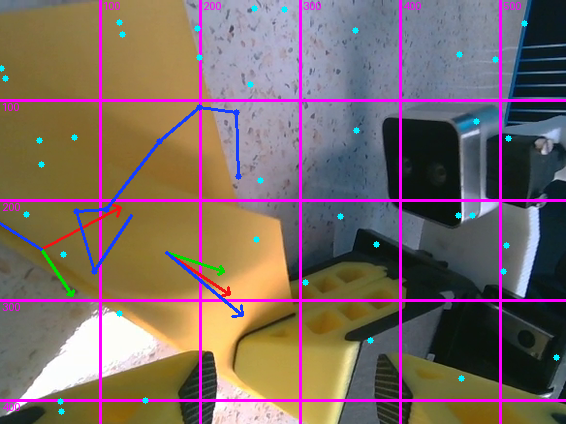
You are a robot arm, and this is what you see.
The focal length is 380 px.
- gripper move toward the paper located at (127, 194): 4.2 cm to the left; 3.9 cm up; 1.8 cm forward
